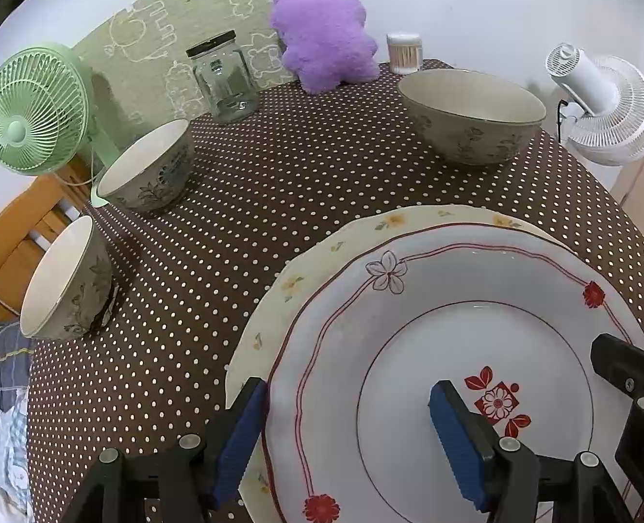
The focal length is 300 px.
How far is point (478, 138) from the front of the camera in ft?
0.582

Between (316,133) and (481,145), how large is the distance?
19.1 cm

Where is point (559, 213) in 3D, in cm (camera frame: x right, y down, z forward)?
(19.3, -4.8, 18.7)

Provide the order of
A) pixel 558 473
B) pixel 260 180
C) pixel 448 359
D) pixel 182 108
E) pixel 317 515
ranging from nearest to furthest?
pixel 558 473 → pixel 317 515 → pixel 448 359 → pixel 260 180 → pixel 182 108

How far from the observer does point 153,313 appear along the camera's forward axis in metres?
0.219

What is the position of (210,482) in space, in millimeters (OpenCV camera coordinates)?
(-30, 54, 57)

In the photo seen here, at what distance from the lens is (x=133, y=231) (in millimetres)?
301

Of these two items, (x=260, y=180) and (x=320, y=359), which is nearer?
(x=320, y=359)

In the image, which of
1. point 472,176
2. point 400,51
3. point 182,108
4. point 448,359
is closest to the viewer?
point 448,359

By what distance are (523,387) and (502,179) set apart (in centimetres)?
18.6

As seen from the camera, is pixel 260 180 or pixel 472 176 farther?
pixel 260 180

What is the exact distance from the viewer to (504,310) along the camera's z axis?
128 mm

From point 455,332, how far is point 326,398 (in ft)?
0.225

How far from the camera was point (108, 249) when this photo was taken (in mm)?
298

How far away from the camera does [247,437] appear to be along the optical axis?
0.086 meters

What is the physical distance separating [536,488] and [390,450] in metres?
0.073

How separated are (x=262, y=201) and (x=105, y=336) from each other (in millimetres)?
195

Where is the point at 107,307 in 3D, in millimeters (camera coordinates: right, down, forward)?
(-203, 34, 227)

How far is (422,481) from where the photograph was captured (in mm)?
94

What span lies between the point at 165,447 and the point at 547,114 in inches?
38.50

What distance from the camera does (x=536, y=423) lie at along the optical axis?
9.6cm

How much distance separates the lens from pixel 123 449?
152 millimetres

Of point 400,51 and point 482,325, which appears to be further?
point 400,51
